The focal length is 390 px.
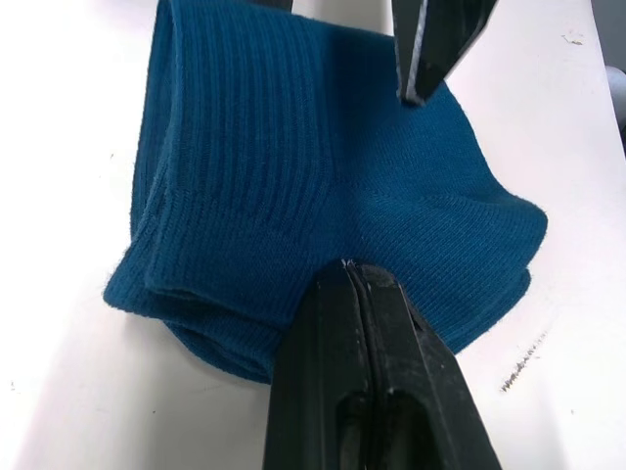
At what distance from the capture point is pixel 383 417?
0.184 feet

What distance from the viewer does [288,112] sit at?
0.314ft

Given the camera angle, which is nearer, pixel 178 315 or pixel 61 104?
pixel 178 315

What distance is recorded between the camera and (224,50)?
9.4cm

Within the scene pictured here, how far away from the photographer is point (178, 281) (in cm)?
7.2

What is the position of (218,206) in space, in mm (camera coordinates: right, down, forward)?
(-19, -6, 79)

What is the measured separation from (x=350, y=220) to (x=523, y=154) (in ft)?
0.23

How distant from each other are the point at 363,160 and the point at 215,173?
4.2 centimetres

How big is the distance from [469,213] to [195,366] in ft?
0.26

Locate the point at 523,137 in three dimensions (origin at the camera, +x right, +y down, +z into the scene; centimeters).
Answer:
(7.1, -3.3, 12.8)

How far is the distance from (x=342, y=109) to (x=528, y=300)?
0.07 metres

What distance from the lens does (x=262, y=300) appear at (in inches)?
3.19

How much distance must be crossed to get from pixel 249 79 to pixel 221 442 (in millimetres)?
85

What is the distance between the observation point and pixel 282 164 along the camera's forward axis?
0.296 feet

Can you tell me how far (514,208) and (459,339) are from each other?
0.04 m

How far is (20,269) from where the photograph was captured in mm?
97

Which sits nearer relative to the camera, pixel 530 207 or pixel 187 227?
pixel 187 227

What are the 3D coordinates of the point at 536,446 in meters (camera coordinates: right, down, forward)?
(0.054, 0.051, 0.093)

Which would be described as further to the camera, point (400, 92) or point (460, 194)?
point (460, 194)

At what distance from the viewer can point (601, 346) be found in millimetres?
103

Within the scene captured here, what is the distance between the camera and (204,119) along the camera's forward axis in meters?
0.09
